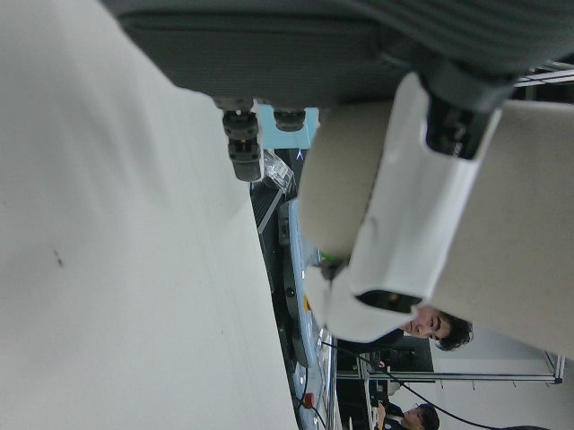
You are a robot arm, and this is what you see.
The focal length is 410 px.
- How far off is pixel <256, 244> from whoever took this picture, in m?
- 0.550 m
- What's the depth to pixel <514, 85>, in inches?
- 2.8 in
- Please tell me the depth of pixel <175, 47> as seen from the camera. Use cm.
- 8.3 cm
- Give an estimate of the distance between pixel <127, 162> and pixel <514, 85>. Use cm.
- 27.5 cm
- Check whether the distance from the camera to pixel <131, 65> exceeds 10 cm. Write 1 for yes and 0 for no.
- 1
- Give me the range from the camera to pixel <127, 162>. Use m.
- 0.299 m
